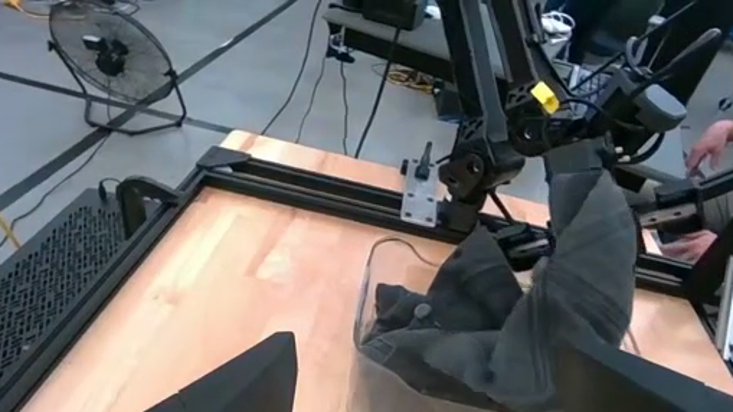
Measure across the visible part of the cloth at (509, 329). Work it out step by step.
Real size ≈ 19.8 cm
Edges: (415, 389), (636, 251)
Size in pixels = √((636 - 415)² + (389 - 251)²) = 261 px
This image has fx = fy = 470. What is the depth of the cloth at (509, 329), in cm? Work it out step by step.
Depth = focal length × real size / size in pixels = 470 × 19.8 / 261 = 35.7 cm
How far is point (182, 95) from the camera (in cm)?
278.5
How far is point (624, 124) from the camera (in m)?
0.448
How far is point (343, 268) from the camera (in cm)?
58.8
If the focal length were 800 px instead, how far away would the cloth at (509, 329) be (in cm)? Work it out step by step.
Depth = focal length × real size / size in pixels = 800 × 19.8 / 261 = 60.7 cm
